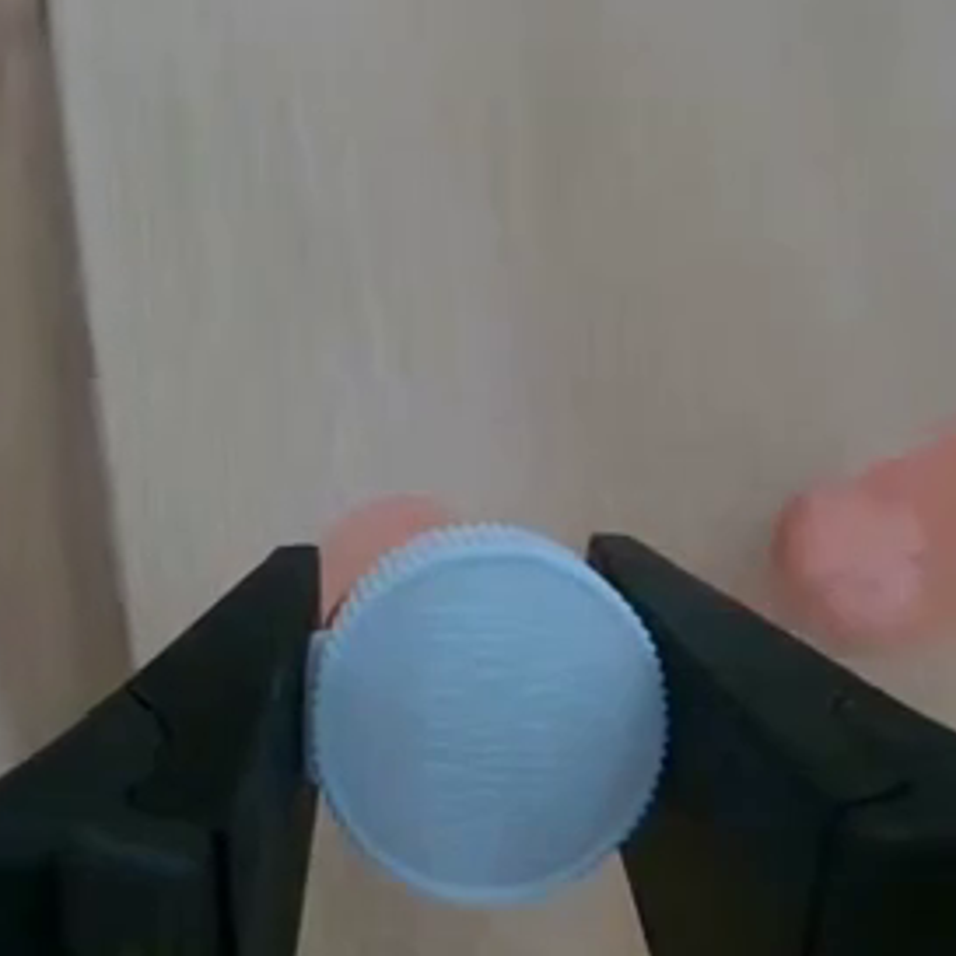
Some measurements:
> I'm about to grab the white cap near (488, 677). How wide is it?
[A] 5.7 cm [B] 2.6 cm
B
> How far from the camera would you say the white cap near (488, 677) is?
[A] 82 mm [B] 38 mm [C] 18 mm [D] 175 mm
A
